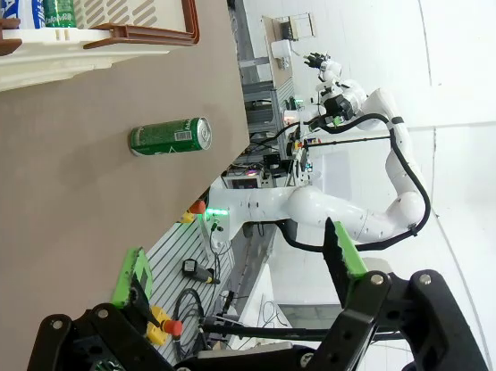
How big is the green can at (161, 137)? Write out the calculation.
Physical size ≈ 14.0 cm
Opposite edges: (129, 142), (211, 132)
Size in pixels = √((211 - 129)² + (142 - 132)²) = 83 px
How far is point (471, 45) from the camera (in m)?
3.07
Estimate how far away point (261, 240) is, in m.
4.34
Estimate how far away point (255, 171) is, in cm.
303.6
